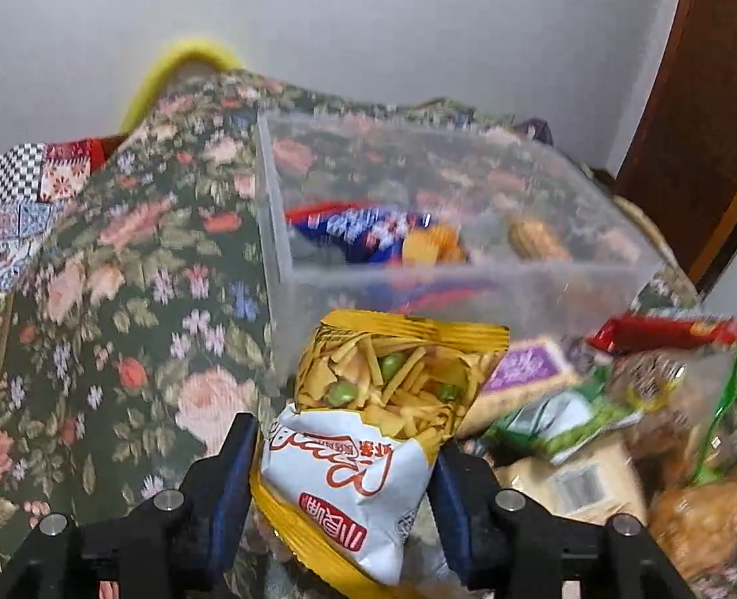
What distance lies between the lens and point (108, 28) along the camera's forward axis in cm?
87.3

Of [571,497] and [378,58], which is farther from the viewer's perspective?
[378,58]

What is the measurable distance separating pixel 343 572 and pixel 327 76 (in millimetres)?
1491

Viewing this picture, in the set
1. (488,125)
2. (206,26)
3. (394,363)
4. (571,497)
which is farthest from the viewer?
(206,26)

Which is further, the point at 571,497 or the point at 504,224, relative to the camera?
the point at 504,224

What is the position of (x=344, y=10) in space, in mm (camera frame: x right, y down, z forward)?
(-63, -979, 1124)

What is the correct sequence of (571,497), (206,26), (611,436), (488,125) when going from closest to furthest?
1. (571,497)
2. (611,436)
3. (488,125)
4. (206,26)

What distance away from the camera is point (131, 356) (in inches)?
7.45

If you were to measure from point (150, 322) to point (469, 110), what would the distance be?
24.12 inches

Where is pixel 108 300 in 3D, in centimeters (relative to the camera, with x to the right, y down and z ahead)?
(-16.0, -0.1, 21.4)

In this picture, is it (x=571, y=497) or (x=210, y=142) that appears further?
(x=210, y=142)

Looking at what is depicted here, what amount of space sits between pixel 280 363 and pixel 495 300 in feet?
0.359

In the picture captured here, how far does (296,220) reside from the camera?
230 mm

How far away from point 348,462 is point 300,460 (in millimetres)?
12

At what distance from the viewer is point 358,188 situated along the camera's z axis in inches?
12.20

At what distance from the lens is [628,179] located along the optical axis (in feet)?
6.084

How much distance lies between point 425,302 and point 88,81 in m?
1.429

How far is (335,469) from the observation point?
3.44 inches

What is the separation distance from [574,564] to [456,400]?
5.2 centimetres

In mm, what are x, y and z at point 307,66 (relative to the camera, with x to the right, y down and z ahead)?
(-197, -814, 1240)

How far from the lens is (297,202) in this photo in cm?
30.5

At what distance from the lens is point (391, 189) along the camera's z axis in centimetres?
32.0

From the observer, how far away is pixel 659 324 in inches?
8.50
